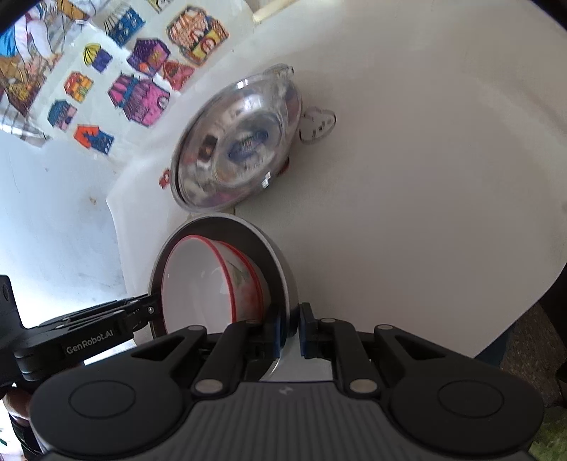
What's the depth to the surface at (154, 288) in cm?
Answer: 16.9
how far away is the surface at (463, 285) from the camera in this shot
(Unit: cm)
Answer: 14.8
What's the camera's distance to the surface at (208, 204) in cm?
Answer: 23.3
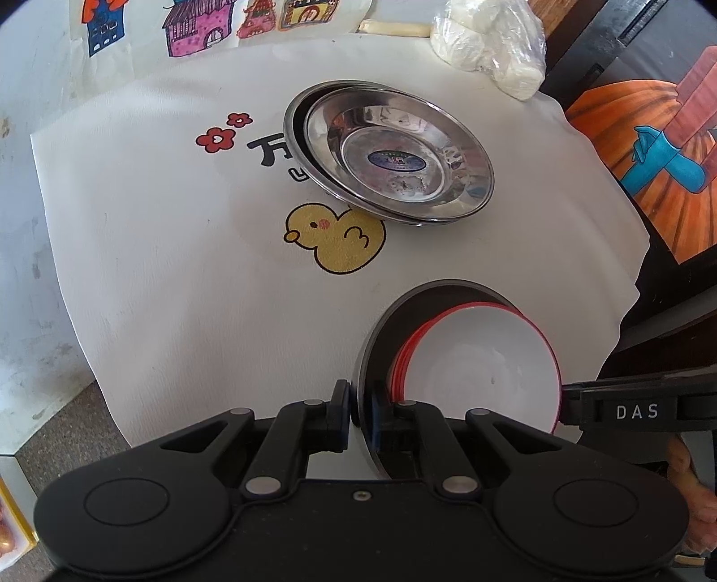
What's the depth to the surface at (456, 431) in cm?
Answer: 9.2
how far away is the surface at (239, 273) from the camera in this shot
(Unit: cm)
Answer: 19.3
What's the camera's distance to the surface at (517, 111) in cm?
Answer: 41.1
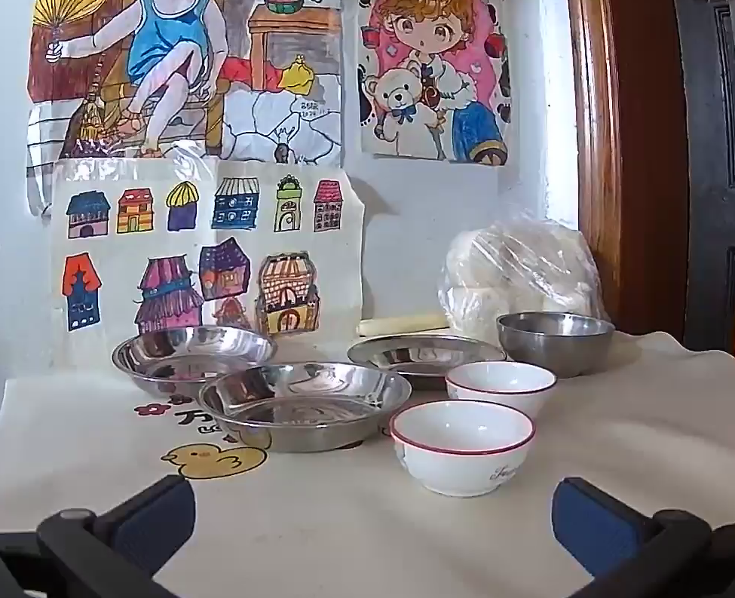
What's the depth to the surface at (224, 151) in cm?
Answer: 60.8
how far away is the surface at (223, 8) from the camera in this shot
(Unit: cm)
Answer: 58.1
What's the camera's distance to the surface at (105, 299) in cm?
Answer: 56.1
